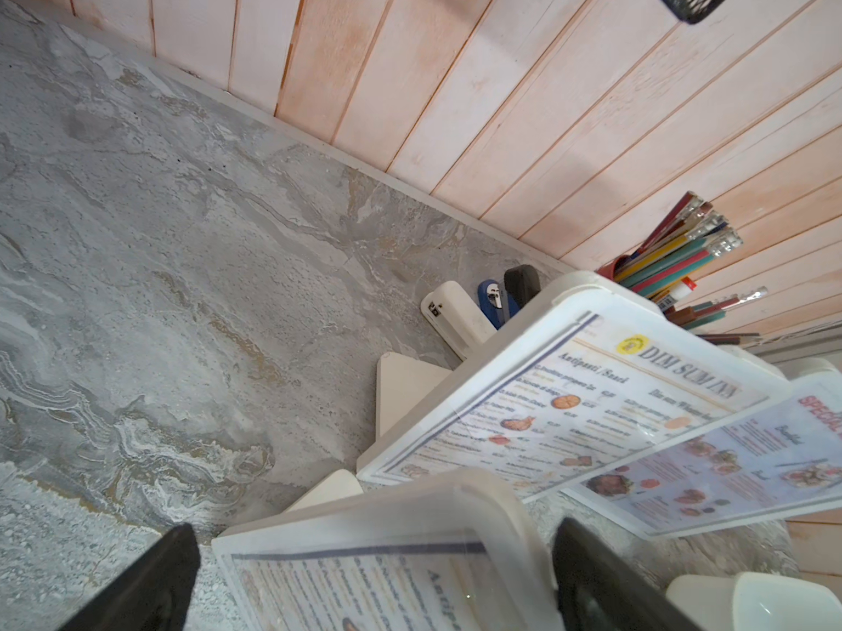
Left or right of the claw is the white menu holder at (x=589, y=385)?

Right.

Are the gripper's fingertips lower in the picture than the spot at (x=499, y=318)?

Yes.

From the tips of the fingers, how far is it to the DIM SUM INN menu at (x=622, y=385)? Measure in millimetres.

Around 160 millimetres.

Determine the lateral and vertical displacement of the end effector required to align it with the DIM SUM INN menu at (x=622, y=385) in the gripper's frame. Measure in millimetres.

Right by 128 millimetres and down by 22 millimetres.

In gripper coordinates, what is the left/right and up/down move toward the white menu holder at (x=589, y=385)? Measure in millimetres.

Right by 111 millimetres and down by 22 millimetres.

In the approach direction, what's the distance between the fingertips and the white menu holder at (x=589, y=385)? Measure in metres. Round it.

Around 0.09 metres.

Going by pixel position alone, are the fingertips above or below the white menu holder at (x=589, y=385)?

Below.

